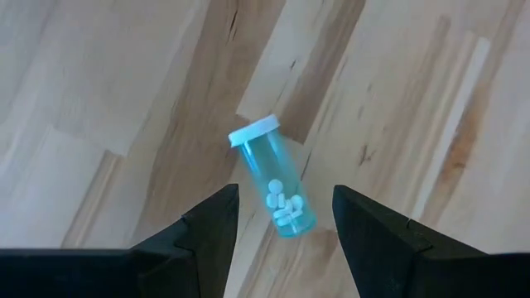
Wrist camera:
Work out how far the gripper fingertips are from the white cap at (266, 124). 5.1 centimeters
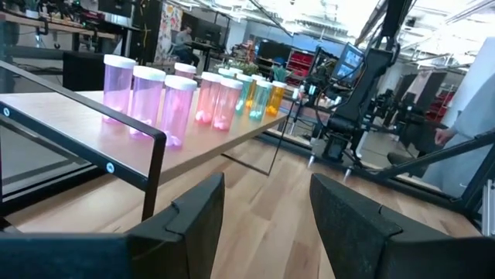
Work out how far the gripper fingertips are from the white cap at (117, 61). 20.0 centimeters
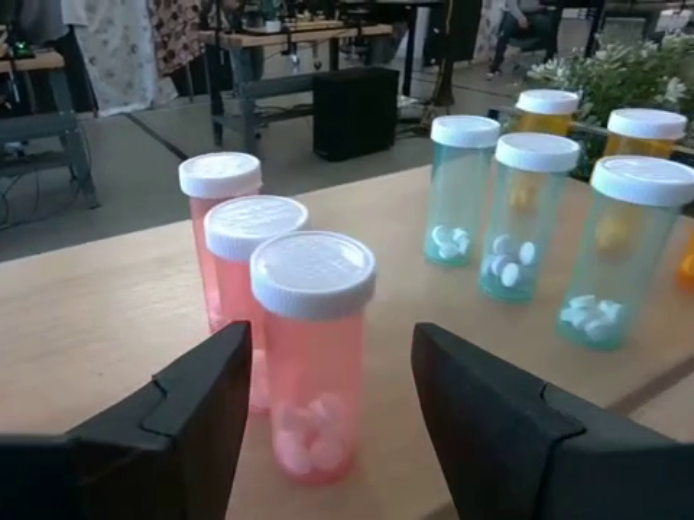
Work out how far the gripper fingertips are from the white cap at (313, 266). 2.3 centimeters
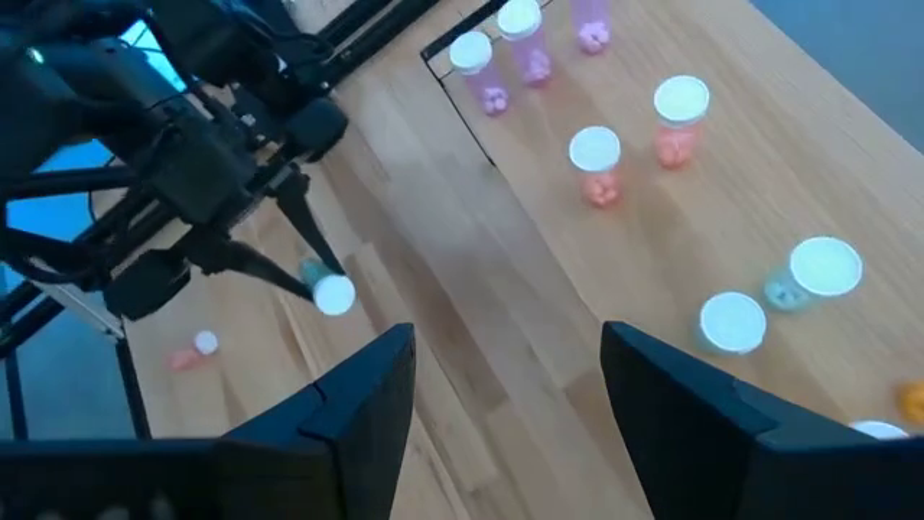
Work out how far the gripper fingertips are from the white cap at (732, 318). 14.3 centimeters
